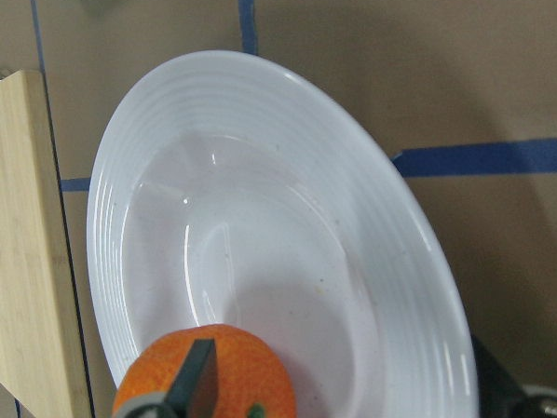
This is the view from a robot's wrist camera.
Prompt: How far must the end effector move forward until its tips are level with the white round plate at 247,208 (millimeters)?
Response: 39 mm.

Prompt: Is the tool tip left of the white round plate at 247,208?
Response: Nope.

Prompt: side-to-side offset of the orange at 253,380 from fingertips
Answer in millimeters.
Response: Left 30 mm.

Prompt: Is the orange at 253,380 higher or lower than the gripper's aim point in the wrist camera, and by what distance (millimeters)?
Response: Down 15 mm.

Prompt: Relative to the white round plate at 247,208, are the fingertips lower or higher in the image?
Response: Lower.

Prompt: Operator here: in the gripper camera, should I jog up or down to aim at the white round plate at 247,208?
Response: Up.

